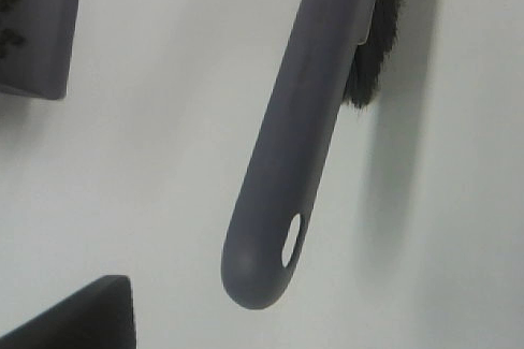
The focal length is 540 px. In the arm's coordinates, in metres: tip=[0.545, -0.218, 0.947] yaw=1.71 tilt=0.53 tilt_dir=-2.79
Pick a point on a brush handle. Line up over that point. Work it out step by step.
Brush handle: at (308, 107)
Going straight down, the gripper lands at: (376, 277)
Offset right in the picture ≈ -0.021 m
Offset up in the picture ≈ 0.072 m
Picture right, in the arm's axes = (cos(yaw), sin(yaw)) = (cos(1.71), sin(1.71)) = (-0.139, 0.990)
Picture up, in the arm's axes = (-sin(yaw), cos(yaw)) = (-0.990, -0.139)
Move = offset right × picture right + offset up × picture up = -0.021 × (-0.139, 0.990) + 0.072 × (-0.990, -0.139) = (-0.068, -0.031) m
Target = tip + move = (0.545, -0.218) + (-0.068, -0.031) = (0.477, -0.249) m
Distance to move = √((-0.068)² + (-0.031)²) = 0.075 m
Lined up already (within 0.02 m)? 0.075 ≥ 0.02, so no
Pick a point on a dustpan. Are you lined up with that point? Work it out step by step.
Dustpan: at (34, 9)
Going straight down, the gripper lands at: (376, 277)
Offset right in the picture ≈ -0.259 m
Offset up in the picture ≈ 0.201 m
Picture right, in the arm's axes = (cos(yaw), sin(yaw)) = (cos(1.71), sin(1.71)) = (-0.139, 0.990)
Picture up, in the arm's axes = (-sin(yaw), cos(yaw)) = (-0.990, -0.139)
Move = offset right × picture right + offset up × picture up = -0.259 × (-0.139, 0.990) + 0.201 × (-0.990, -0.139) = (-0.163, -0.284) m
Target = tip + move = (0.545, -0.218) + (-0.163, -0.284) = (0.382, -0.502) m
Distance to move = √((-0.163)² + (-0.284)²) = 0.327 m
Lined up (within 0.02 m)? 0.327 ≥ 0.02, so no
